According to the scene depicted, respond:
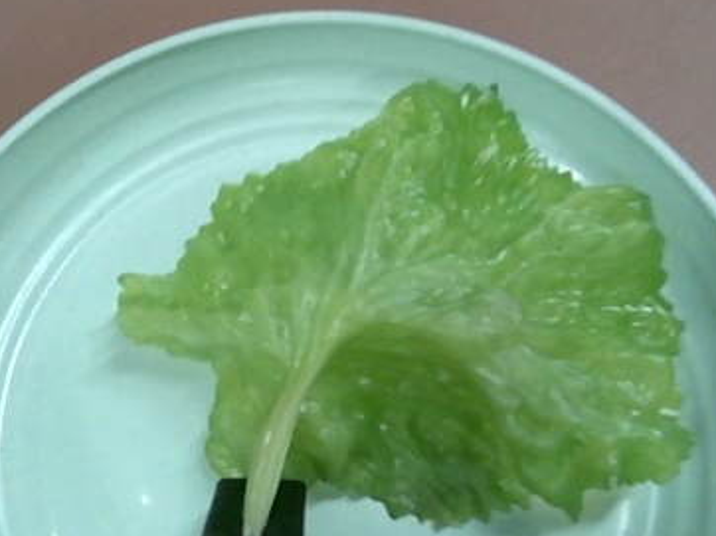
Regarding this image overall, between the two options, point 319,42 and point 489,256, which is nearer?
point 489,256

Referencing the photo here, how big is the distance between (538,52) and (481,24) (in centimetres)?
2.0

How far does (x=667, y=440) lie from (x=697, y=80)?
0.129 meters

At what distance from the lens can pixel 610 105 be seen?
202 mm

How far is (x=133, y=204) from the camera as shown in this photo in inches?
7.81

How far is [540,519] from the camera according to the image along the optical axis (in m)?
0.176

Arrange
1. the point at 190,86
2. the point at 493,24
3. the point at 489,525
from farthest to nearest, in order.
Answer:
the point at 493,24, the point at 190,86, the point at 489,525

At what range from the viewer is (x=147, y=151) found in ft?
0.659

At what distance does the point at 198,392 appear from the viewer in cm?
18.0

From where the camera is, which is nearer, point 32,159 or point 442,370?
point 442,370

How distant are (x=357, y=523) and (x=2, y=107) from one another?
0.153m

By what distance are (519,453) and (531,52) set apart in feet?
0.443

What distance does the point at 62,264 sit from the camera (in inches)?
7.42

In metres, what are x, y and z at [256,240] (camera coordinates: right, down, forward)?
(-0.022, -0.006, 0.163)

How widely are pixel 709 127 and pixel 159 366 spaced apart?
0.560 ft

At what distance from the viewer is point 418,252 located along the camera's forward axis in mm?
157

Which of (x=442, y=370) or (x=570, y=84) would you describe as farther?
(x=570, y=84)

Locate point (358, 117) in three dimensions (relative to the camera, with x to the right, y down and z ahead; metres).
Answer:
(0.000, -0.041, 0.212)

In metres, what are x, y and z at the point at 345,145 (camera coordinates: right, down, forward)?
(-0.003, -0.026, 0.166)

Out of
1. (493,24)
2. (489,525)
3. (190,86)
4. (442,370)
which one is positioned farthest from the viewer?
(493,24)

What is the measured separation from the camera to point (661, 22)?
0.248m

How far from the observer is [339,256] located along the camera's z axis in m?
0.156

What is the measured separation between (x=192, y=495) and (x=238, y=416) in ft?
0.088
